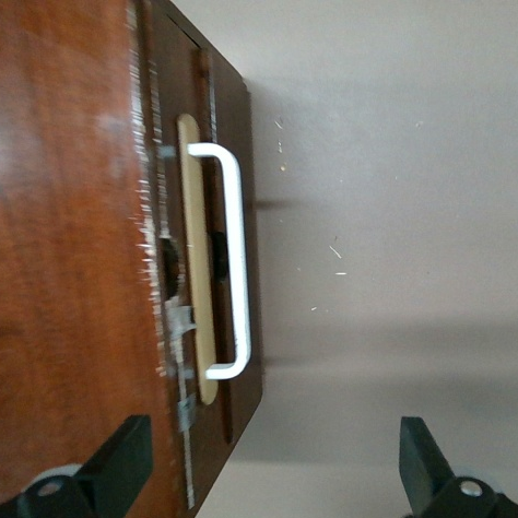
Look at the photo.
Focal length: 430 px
Query: How far is the handle at x=219, y=372 displaced sideways from the gripper fingers? In cm, please.
Result: left by 5.0
Query: how far away is the handle at x=219, y=372 from the camera in this shot
In cm, please. Leave out the unit.
Result: 30.2
